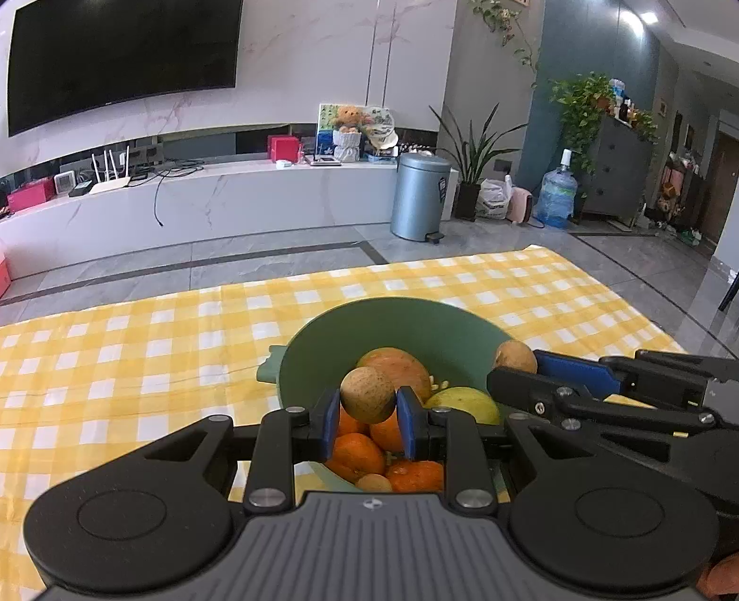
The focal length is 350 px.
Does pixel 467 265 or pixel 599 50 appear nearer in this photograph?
pixel 467 265

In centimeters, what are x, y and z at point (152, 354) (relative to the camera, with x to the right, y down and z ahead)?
(-23.4, 5.6, 32.5)

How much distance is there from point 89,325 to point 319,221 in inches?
55.37

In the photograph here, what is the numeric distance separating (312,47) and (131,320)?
5.403 ft

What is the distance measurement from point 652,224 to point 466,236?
10.662ft

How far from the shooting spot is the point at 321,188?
1.601 metres

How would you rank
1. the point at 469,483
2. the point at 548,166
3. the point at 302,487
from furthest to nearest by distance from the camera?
1. the point at 548,166
2. the point at 302,487
3. the point at 469,483

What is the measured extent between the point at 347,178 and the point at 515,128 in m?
1.330

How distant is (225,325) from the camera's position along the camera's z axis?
382 millimetres

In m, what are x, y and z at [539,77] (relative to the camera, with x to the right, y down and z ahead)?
(1.193, -1.588, 1.926)

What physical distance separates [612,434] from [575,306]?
488mm

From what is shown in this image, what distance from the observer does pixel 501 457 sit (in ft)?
0.294

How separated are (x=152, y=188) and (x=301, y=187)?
0.689 meters

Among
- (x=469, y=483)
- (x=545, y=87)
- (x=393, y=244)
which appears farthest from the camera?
(x=545, y=87)

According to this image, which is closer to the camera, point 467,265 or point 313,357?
point 313,357

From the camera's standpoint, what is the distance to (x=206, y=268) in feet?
4.261

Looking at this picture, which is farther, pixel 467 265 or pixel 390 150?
pixel 390 150

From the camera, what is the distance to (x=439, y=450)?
3.87 inches

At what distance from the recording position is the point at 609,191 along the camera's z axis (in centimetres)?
244.9

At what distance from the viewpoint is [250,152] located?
163.0 centimetres

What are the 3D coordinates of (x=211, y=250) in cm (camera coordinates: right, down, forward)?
(-68.3, -21.8, 141.1)

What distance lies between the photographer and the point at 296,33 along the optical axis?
133.3 centimetres

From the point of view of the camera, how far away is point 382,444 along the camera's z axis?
22.6cm
